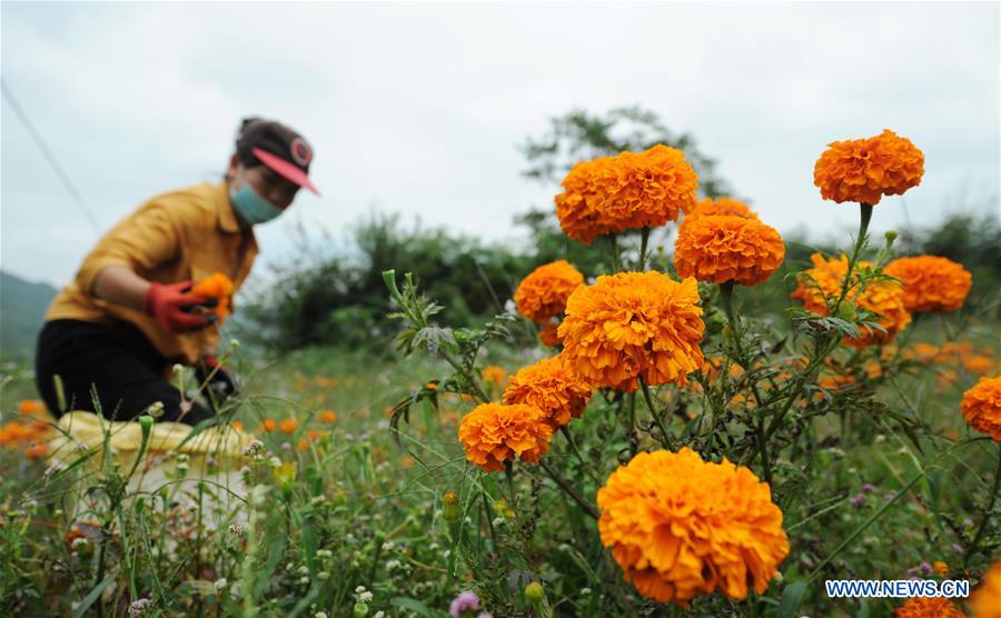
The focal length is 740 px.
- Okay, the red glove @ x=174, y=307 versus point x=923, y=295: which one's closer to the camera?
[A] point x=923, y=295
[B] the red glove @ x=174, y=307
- [A]
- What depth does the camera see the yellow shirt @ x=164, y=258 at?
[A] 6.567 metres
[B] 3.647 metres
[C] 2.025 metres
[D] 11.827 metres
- [C]
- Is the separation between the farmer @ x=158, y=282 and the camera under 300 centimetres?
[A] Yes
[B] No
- [A]
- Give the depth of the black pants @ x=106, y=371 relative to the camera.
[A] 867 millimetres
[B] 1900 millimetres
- [B]
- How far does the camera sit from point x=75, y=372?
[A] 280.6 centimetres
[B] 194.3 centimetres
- [B]
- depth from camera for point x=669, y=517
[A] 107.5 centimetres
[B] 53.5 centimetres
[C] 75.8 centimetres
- [C]
